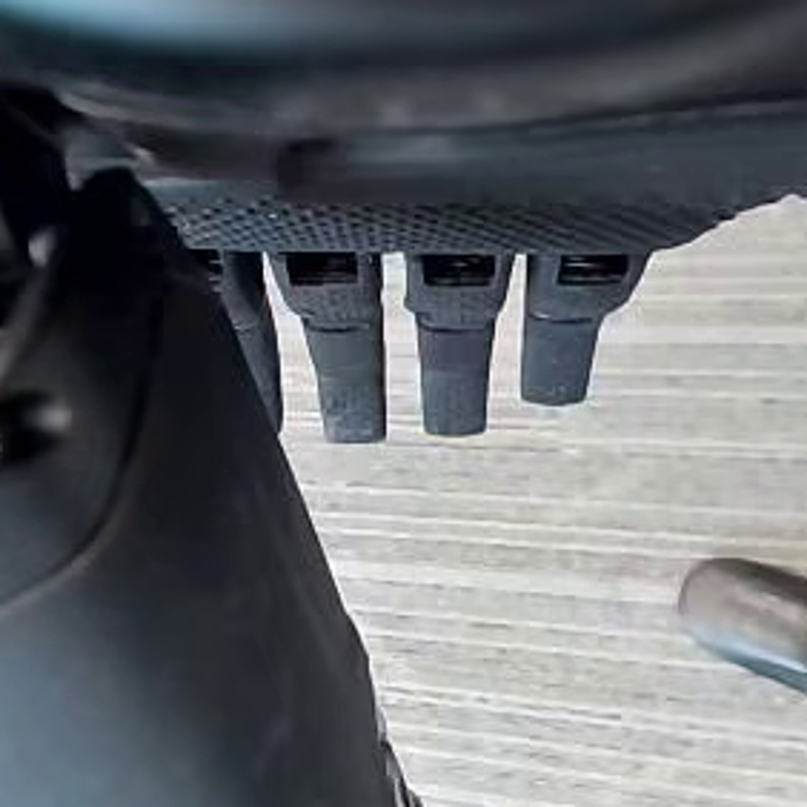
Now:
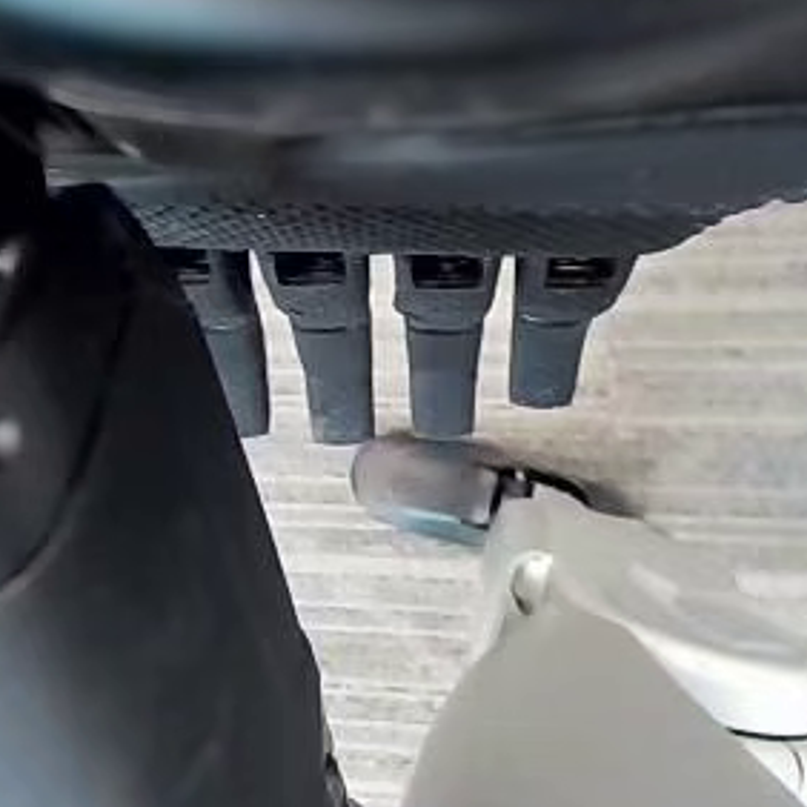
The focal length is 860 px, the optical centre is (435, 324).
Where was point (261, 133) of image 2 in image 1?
on the gripper
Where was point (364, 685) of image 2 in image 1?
hidden
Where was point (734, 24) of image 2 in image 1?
on the gripper
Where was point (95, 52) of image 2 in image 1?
on the gripper
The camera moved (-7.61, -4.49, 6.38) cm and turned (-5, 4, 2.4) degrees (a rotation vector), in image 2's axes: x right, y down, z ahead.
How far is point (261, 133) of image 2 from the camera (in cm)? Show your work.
Match in image 1: it moves with the camera, so can't triangulate
Depth by eye ~ 6.1 cm
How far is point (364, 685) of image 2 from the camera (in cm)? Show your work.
Match in image 1: hidden, so can't triangulate
Depth by eye ~ 69.7 cm
